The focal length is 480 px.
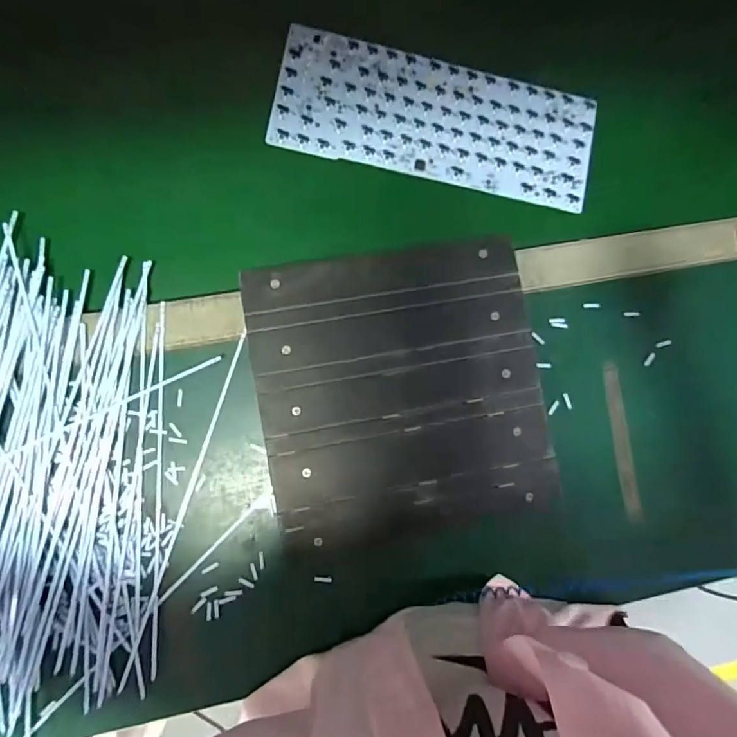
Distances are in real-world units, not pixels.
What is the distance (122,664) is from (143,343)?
0.859 ft

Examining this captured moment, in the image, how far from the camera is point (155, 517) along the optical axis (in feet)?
1.308

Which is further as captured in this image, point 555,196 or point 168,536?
point 555,196

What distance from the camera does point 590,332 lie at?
1.493 ft

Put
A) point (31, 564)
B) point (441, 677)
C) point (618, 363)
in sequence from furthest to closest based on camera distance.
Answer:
point (618, 363) > point (31, 564) > point (441, 677)

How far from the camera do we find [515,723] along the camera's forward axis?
19.8 centimetres

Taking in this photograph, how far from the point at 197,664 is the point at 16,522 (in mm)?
186

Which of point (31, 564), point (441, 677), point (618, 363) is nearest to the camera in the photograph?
point (441, 677)

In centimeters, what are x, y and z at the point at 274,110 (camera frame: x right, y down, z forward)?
(-8.8, -24.2, 44.5)

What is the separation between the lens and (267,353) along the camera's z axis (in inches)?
15.92

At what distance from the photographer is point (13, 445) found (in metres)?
0.385

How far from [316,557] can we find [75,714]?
226mm

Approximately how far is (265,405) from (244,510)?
94mm

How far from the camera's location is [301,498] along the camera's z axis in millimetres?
400

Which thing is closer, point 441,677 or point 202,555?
point 441,677

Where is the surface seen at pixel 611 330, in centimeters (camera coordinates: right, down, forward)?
(23.4, -3.7, 45.8)

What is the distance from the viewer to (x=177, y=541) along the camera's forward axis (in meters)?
0.400

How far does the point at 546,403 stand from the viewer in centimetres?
44.4

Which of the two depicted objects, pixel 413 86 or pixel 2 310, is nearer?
pixel 2 310

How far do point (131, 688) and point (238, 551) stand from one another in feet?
0.434

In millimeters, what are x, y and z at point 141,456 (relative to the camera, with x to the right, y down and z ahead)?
(-191, 75, 402)

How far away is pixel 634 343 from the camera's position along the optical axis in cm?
46.3

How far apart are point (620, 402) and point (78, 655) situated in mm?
516
